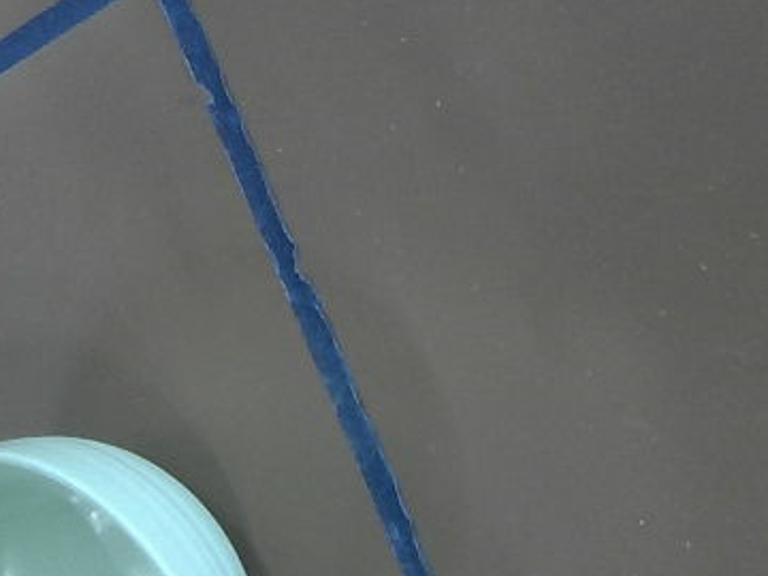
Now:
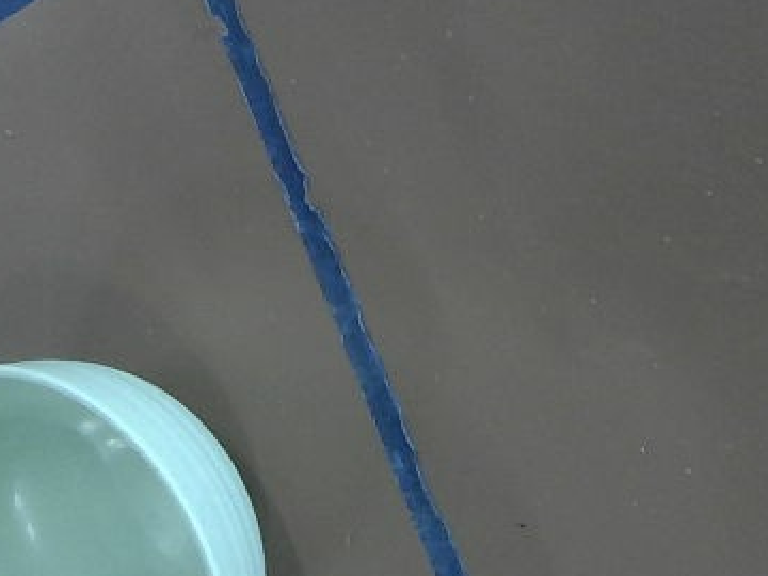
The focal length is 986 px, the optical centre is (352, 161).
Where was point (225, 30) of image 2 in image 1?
[210, 98]
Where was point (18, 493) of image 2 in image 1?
[9, 568]
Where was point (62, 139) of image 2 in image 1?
[46, 205]
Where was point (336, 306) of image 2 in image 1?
[328, 376]
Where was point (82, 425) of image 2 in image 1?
[71, 500]
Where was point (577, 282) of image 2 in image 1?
[572, 355]
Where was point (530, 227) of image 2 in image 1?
[524, 299]
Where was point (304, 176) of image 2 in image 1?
[293, 245]
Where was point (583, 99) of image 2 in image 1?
[575, 171]
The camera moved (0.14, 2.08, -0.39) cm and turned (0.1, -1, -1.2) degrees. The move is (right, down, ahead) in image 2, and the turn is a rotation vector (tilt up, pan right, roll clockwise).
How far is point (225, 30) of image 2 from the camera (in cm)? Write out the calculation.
In image 1: (210, 98)
Lens distortion: small
Without the rotation = (210, 98) rotated by (-0.1, 1, 1.2) degrees = (229, 97)
Parallax in y = 97 - 30 = 67 px
Pixels from centre = 97 - 161 = -64 px
Depth = (focal length · move down - pixels from centre · move ahead) / parallax = (986 · 2.08 - (-64) · (-0.39)) / 67 = (2050.88 - 24.96) / 67 = 2025.92 / 67 = 30.2 cm
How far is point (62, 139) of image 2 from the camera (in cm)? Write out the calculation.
In image 1: (46, 205)
Lens distortion: small
Without the rotation = (46, 205) rotated by (-0.1, 1, 1.2) degrees = (64, 200)
Parallax in y = 200 - 139 = 61 px
Pixels from centre = 200 - 161 = 39 px
Depth = (focal length · move down - pixels from centre · move ahead) / parallax = (986 · 2.08 - 39 · (-0.39)) / 61 = (2050.88 - (-15.21)) / 61 = 2066.09 / 61 = 33.9 cm
